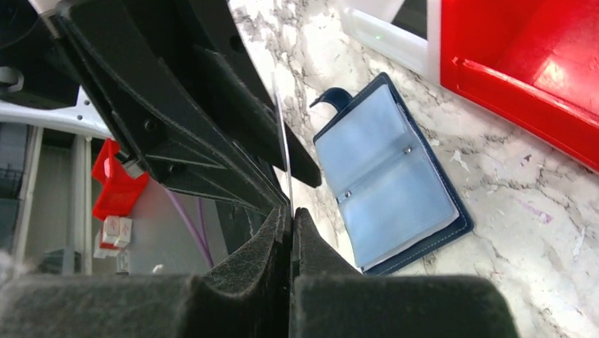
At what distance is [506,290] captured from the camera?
214 mm

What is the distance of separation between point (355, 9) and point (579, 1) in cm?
15.4

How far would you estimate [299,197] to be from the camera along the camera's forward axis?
37.7 cm

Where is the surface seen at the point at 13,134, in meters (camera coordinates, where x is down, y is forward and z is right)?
(-0.214, 2.171, -1.784)

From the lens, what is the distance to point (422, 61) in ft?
0.792

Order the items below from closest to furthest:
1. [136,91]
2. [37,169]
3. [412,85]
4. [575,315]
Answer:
[136,91] → [575,315] → [412,85] → [37,169]

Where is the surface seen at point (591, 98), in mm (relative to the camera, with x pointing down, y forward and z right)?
(-41, 193, 168)

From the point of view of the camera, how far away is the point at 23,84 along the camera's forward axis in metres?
0.236

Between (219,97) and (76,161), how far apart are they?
2.613 m

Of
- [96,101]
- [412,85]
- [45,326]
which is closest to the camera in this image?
[45,326]

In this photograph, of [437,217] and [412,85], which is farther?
[412,85]

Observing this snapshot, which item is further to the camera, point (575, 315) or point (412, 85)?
point (412, 85)

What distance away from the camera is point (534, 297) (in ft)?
0.663

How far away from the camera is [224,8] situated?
167 mm

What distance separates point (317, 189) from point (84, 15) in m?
0.260

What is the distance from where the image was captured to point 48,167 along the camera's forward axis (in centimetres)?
221.0

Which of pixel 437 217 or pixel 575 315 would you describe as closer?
pixel 575 315

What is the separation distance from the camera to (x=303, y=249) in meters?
0.093

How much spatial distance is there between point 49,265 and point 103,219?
146.5 centimetres

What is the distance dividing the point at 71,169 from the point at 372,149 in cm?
253.3

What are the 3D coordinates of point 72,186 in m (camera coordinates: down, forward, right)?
(0.112, 2.222, -1.450)

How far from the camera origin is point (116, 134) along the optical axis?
0.178 metres

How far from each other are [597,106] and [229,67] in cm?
20.5
